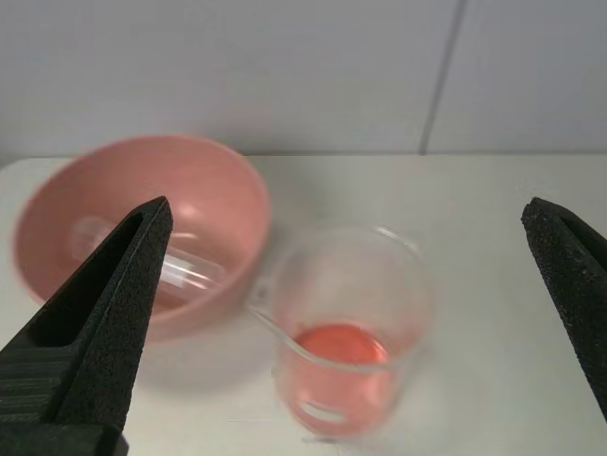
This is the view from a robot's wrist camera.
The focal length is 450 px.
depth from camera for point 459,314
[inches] That's 13 inches.
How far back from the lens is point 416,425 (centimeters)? 27 centimeters.
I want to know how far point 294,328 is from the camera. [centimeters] Approximately 31 centimeters.
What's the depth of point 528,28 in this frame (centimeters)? Roughly 33 centimeters.
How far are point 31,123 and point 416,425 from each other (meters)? About 0.38 meters, straight-line.
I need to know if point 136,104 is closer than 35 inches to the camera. yes
